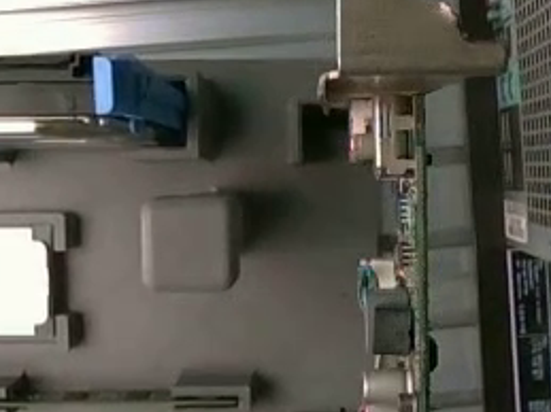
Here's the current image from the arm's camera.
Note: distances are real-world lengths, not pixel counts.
The distance of the point at x=275, y=175 from the point at x=203, y=268 is about 0.144 m.
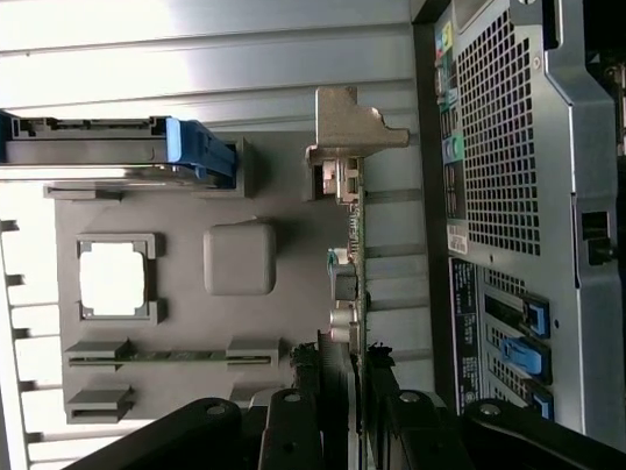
The distance of the point at x=471, y=193 from the point at x=154, y=204 is about 0.214 m.
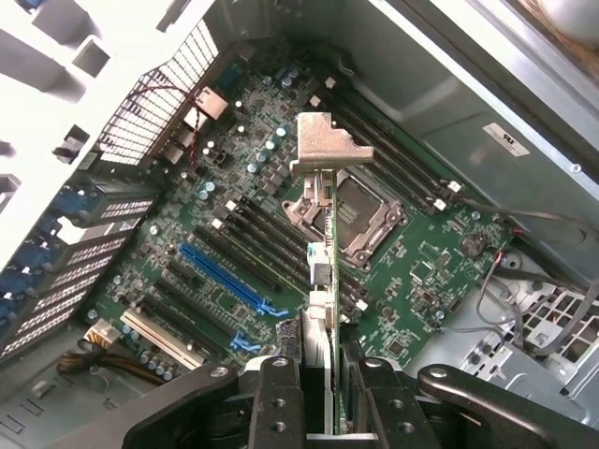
The distance of the point at x=24, y=297 from the motherboard at x=234, y=235 is about 0.152 m.
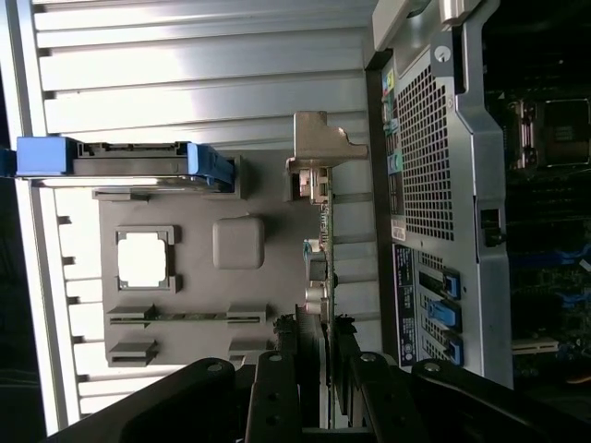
The distance of the point at x=199, y=31 from the point at x=427, y=344 is about 0.360 m.
